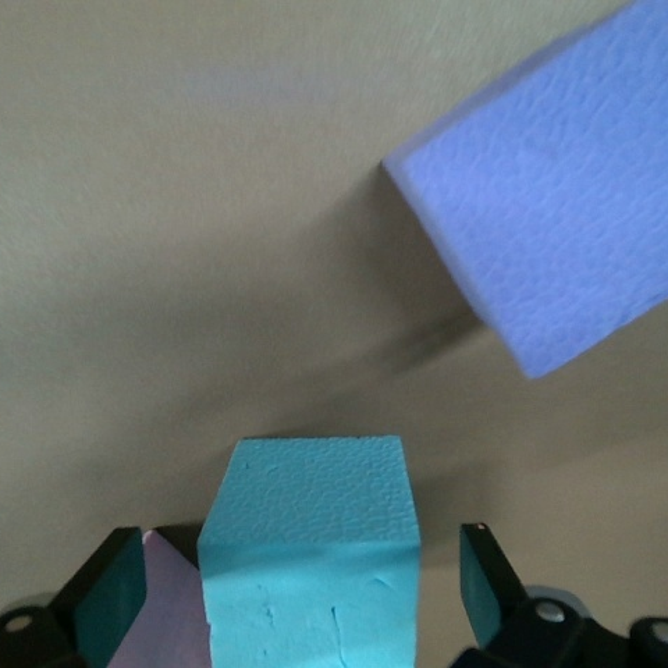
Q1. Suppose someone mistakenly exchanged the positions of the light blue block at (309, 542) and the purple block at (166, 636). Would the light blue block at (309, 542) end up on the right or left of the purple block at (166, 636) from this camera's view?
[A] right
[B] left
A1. B

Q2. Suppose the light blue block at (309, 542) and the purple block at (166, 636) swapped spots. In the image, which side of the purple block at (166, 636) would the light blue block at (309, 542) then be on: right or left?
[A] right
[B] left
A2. B

